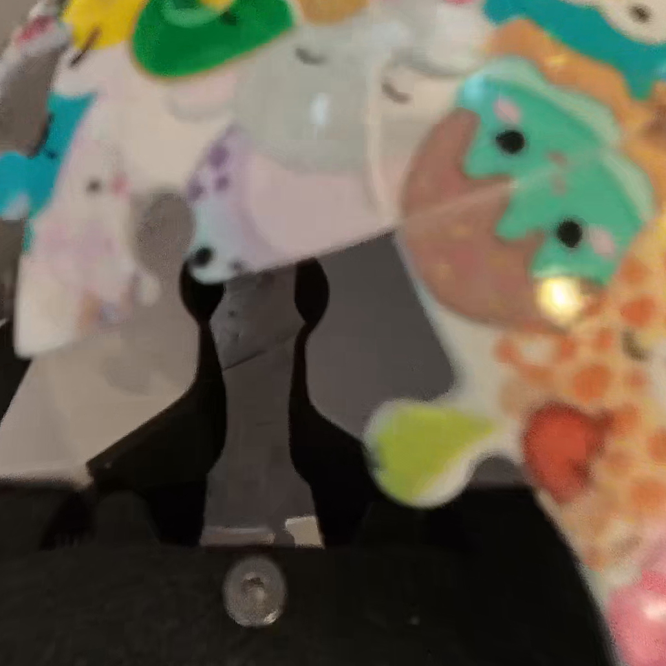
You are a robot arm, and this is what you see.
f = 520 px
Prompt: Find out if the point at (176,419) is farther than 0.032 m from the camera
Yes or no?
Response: yes

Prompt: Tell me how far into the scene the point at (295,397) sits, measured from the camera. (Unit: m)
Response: roughly 0.084 m

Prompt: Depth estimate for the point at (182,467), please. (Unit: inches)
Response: roughly 3.2 in

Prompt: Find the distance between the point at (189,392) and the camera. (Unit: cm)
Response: roughly 7.7 cm

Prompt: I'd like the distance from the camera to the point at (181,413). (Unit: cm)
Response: roughly 7.5 cm

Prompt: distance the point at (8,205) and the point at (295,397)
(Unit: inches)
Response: roughly 2.0 in

